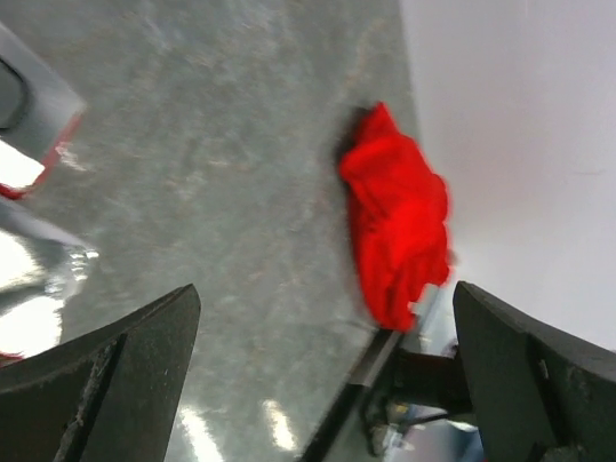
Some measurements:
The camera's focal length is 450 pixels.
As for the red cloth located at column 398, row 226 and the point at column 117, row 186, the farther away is the red cloth located at column 398, row 226.
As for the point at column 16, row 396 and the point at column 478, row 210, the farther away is the point at column 478, row 210.
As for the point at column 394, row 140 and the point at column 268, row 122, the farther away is the point at column 394, row 140.
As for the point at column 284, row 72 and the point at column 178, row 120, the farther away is the point at column 284, row 72.
